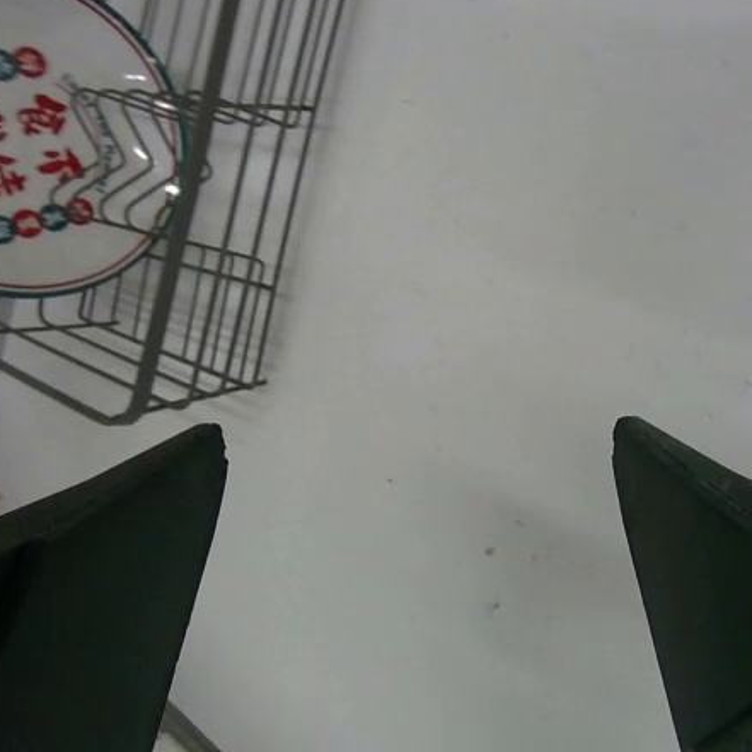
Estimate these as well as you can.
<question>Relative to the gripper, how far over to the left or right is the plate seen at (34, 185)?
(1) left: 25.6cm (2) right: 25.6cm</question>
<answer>1</answer>
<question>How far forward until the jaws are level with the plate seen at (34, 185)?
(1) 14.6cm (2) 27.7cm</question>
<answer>2</answer>
